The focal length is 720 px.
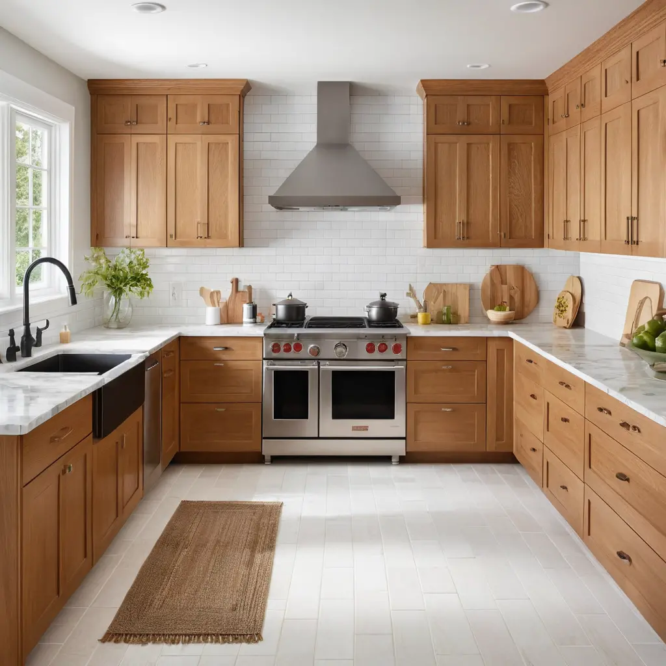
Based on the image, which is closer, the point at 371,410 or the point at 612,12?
the point at 612,12

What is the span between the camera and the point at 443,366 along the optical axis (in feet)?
16.7

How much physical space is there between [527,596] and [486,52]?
3.15m

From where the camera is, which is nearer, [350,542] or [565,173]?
[350,542]

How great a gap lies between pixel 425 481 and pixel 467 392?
0.74m

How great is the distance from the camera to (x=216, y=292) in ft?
18.6

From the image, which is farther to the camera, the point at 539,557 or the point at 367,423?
the point at 367,423

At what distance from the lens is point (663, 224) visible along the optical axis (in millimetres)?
3365

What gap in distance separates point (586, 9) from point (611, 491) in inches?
92.2

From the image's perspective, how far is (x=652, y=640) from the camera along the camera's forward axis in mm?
2758

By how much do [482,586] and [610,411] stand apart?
96 centimetres

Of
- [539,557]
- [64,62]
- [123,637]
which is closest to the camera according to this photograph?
[123,637]

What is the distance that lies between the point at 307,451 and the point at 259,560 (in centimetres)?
166

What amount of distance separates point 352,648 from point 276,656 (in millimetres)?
285

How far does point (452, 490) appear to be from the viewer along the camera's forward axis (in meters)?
4.58

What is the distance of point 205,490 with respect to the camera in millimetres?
4590

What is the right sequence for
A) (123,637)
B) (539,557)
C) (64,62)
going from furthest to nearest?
(64,62) → (539,557) → (123,637)

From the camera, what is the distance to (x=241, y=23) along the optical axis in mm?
3869

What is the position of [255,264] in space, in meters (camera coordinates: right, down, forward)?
(-0.60, -0.54, 5.65)

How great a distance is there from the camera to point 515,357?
16.5ft

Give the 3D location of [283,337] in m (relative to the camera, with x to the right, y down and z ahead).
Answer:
(-0.35, 0.03, 5.04)

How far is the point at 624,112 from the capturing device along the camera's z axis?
3.79 metres

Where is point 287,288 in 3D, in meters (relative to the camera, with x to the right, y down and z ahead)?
(-0.36, -0.35, 5.67)
